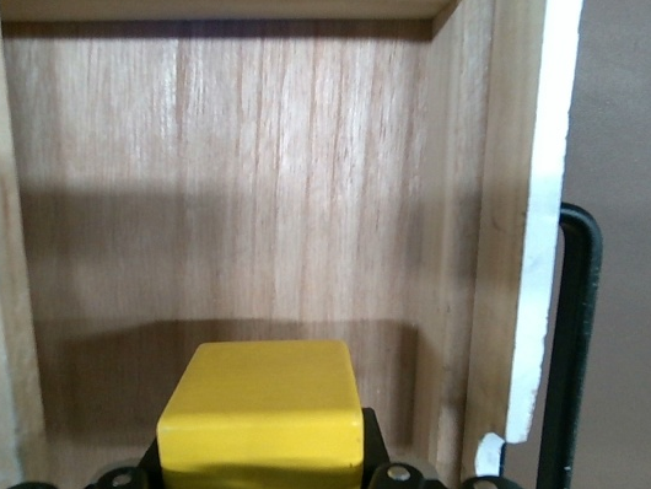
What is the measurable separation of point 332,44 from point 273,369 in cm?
11.7

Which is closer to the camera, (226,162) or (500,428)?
(500,428)

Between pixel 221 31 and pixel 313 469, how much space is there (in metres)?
0.149

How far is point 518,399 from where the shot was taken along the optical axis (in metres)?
0.136

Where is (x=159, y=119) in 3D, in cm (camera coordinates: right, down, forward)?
(-6.3, -4.7, 17.8)

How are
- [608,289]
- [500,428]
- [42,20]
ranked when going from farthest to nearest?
[608,289] → [42,20] → [500,428]

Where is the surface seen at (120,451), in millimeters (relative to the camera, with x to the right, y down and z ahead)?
(-90, 91, 202)

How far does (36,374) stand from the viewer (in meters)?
0.125

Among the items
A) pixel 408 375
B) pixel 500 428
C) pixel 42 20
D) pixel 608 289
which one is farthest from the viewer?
pixel 608 289

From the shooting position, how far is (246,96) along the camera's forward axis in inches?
7.01

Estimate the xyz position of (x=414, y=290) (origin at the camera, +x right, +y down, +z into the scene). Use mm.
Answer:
(36, 19, 197)

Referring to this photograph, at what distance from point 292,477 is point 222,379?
33mm

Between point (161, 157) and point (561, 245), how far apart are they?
0.149 metres

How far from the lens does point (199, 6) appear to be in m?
0.154

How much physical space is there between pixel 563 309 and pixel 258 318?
11.5cm

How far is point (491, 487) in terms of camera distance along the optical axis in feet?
0.349

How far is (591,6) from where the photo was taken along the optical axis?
290 mm

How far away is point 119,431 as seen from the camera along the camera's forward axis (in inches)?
7.91

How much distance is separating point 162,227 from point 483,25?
0.132 meters

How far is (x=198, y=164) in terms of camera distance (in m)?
0.182

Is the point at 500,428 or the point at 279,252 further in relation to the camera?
the point at 279,252

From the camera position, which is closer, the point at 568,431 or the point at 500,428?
the point at 500,428

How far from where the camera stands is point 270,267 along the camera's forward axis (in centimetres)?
19.2
